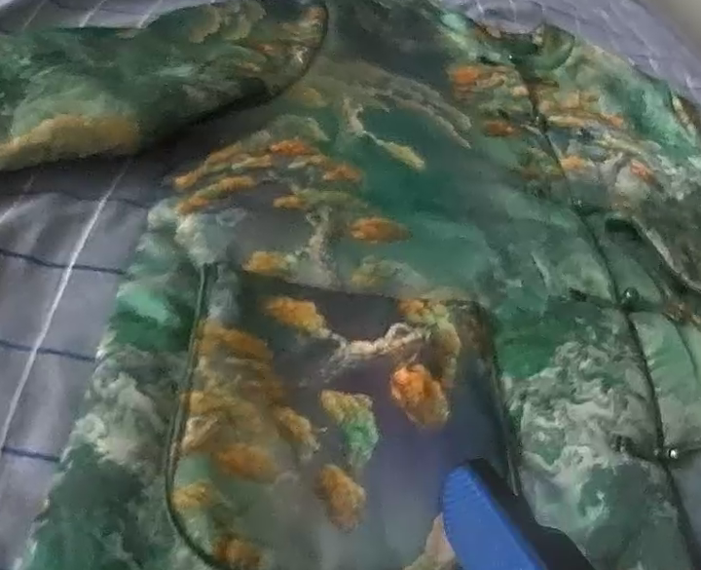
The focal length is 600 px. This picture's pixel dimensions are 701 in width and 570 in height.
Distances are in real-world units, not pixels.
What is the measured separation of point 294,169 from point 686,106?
0.46 m

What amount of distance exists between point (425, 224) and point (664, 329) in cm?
15.5

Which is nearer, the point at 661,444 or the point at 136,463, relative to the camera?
the point at 136,463

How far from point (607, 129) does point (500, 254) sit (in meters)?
0.24

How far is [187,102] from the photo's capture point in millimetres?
330

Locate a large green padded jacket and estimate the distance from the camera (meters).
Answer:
(390, 271), 0.290 meters

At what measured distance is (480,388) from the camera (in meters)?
0.25

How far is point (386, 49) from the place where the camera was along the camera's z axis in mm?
468

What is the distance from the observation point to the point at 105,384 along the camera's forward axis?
210mm

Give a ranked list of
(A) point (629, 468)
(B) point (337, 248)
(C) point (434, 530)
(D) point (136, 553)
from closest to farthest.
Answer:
(D) point (136, 553), (C) point (434, 530), (A) point (629, 468), (B) point (337, 248)

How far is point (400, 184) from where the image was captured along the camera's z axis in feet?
1.13

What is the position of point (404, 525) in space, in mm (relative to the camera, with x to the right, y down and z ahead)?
(23, 85, 204)

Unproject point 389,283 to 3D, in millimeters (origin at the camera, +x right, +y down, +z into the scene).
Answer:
(19, -1, 284)

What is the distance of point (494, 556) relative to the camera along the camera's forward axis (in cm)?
9.8

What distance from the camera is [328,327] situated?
0.844 ft

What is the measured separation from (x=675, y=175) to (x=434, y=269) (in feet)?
0.99

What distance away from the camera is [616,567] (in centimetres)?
20.7

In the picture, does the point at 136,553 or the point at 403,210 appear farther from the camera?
the point at 403,210
